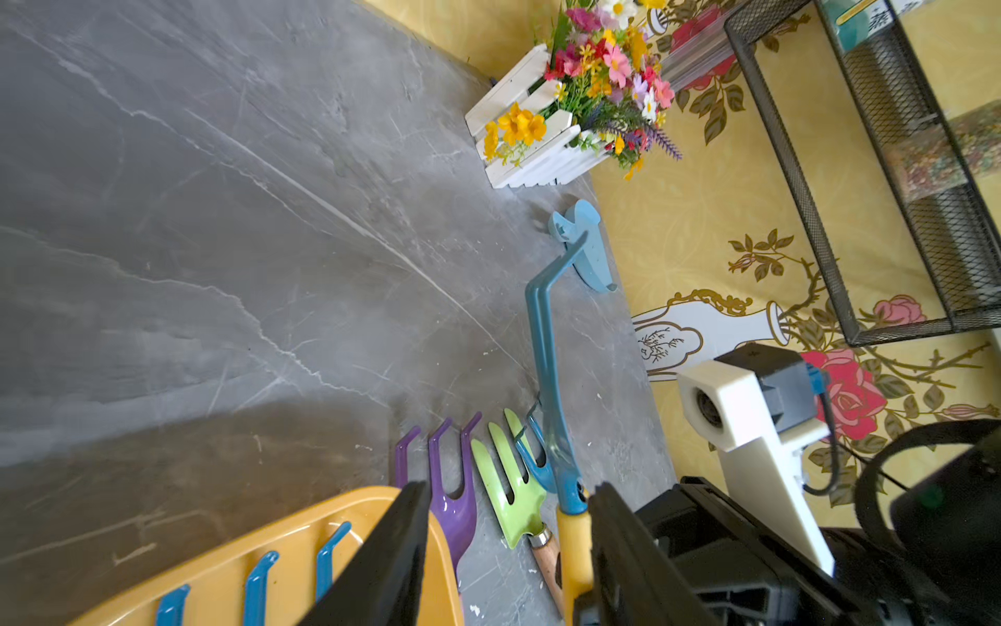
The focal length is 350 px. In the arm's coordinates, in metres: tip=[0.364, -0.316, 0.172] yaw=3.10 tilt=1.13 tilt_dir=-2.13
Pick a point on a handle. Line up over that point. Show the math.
Handle: at (544, 542)
Spot straight below the gripper: (293, 490)
Gap right in the picture ≈ 0.209 m
Gap up in the picture ≈ -0.042 m
Picture right, in the arm's axes = (cos(yaw), sin(yaw)) = (cos(3.10), sin(3.10)) = (-0.999, 0.042)
Picture up, in the arm's axes = (-sin(yaw), cos(yaw)) = (-0.042, -0.999)
Move = gap right · picture right + gap up · picture up = 0.209 · (-0.999, 0.042) + (-0.042) · (-0.042, -0.999) = (-0.207, 0.051) m
Target = tip + move = (0.364, -0.316) + (-0.207, 0.051) = (0.157, -0.265) m
Length of the move = √((-0.207)² + 0.051²) = 0.213 m
Lined up to begin with (within 0.02 m)? 0.213 ≥ 0.02, so no
